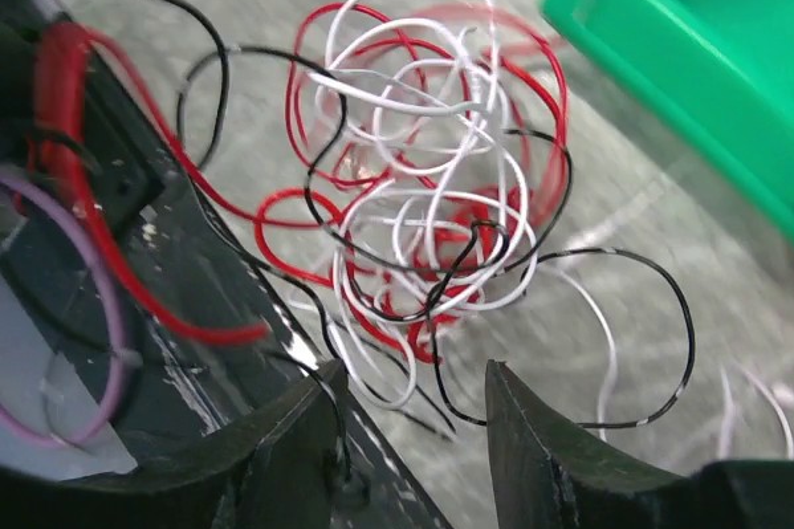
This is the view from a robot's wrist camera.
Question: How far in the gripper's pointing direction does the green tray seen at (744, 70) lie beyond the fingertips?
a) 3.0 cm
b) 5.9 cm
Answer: b

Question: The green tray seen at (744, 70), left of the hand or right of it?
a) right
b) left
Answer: a

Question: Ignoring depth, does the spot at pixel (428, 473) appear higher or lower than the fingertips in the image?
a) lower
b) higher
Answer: a

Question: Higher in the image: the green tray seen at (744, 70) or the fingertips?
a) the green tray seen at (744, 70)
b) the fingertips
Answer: a

